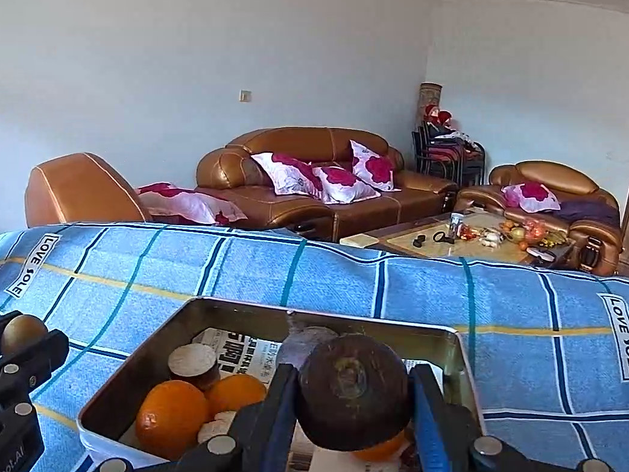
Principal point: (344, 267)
Express the location of the oranges relative to the camera as a 3D vector in cm, with the axes being x forward, y left, z up. (16.0, 8.9, -7.2)
